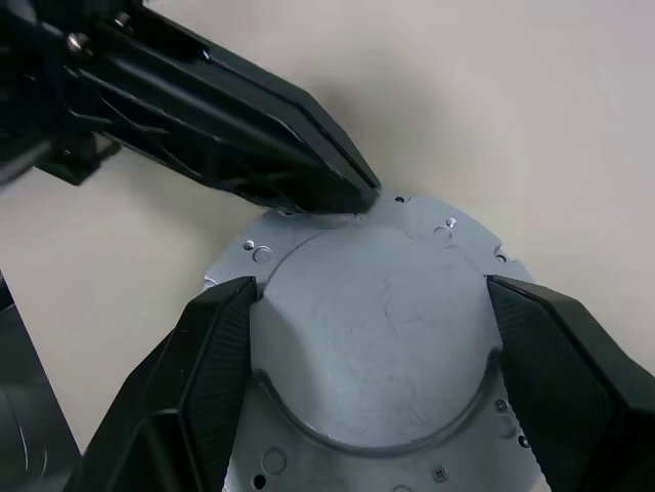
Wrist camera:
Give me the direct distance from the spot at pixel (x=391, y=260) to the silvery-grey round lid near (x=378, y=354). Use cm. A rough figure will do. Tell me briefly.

The distance from the spot at pixel (x=391, y=260) to the silvery-grey round lid near (x=378, y=354) is 2cm.

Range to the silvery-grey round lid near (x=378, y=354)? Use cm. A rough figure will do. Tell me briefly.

Looking through the camera, the silvery-grey round lid near (x=378, y=354) is about 9cm away.

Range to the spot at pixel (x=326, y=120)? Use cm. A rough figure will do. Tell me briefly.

The distance from the camera to the spot at pixel (x=326, y=120) is 9cm.

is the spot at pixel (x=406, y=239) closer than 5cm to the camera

No

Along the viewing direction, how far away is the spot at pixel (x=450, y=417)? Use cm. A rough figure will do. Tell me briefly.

The distance from the camera to the spot at pixel (x=450, y=417) is 8cm.

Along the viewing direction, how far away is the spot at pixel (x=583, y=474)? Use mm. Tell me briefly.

The spot at pixel (x=583, y=474) lies at roughly 63mm from the camera.

